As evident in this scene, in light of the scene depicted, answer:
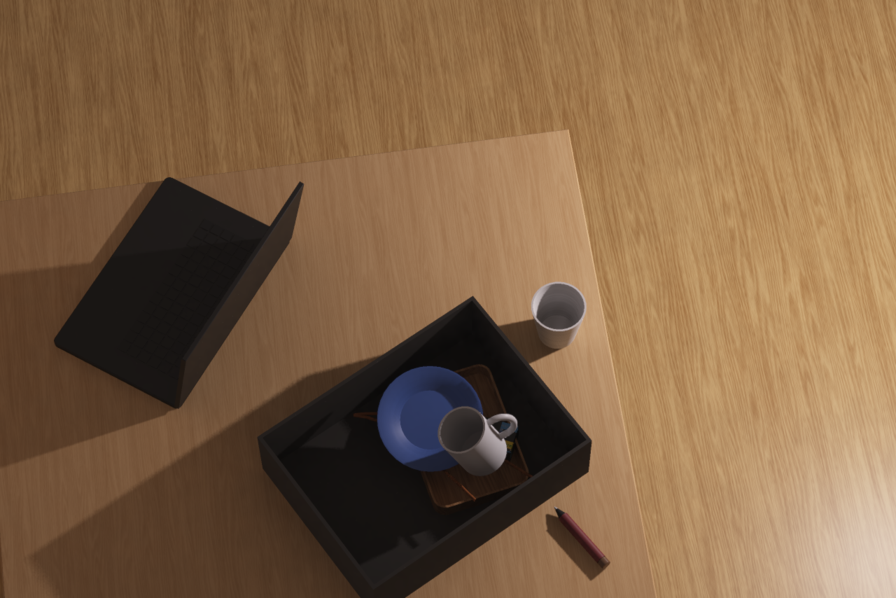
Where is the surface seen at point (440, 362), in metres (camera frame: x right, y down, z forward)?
(-0.011, 0.099, 4.144)

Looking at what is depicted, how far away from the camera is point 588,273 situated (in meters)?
4.216

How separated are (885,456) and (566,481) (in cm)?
95.8

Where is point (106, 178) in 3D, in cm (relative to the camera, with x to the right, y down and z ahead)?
(-65.0, -22.8, 503.7)

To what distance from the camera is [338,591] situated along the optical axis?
3.978 m

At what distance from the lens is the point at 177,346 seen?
13.608 feet

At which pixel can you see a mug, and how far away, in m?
[474,439], 4.008 m

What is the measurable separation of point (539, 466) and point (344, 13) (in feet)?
4.726

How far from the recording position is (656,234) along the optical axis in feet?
16.328

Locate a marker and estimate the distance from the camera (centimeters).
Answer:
(582, 538), 399.7 centimeters

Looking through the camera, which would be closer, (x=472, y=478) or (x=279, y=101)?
(x=472, y=478)

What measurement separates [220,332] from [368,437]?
28.0 centimetres

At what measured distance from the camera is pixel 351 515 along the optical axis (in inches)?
158.66

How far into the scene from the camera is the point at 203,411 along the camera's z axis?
4112 mm

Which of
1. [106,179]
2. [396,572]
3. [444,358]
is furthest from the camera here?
[106,179]

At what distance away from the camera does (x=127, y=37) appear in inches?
203.92

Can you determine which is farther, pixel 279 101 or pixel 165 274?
pixel 279 101

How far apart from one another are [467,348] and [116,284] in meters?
0.567

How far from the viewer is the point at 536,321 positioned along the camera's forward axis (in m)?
4.086
